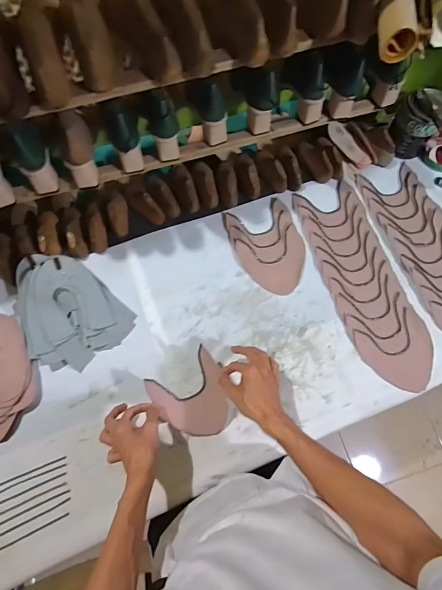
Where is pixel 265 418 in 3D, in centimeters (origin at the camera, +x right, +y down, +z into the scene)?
(7.1, 19.5, 50.1)

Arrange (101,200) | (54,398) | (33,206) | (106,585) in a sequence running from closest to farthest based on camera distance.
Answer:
(106,585) < (54,398) < (101,200) < (33,206)

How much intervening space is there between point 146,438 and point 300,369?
1.158ft

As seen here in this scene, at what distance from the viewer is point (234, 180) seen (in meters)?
0.82

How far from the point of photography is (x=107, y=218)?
0.78 m

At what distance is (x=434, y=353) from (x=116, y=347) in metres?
0.70

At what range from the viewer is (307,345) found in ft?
2.34

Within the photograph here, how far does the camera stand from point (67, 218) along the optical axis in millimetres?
806

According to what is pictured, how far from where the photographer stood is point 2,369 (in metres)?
0.67

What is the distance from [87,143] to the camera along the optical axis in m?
0.68

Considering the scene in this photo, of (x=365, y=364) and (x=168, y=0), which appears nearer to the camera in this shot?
(x=168, y=0)

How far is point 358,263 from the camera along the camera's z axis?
770 mm

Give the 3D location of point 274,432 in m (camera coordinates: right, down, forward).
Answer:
(0.082, 0.208, 0.481)

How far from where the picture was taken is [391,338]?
71.2 cm

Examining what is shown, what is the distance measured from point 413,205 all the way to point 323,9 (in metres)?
0.48

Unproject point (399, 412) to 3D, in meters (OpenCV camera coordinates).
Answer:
(0.784, 0.518, 1.383)

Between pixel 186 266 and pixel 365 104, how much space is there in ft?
1.98

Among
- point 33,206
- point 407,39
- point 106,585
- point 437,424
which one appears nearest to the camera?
point 106,585

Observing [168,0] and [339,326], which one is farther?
[339,326]

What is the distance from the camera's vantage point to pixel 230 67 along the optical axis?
59.3 cm

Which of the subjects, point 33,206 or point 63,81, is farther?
point 33,206

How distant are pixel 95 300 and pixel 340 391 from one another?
557 mm

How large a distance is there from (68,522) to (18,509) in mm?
109
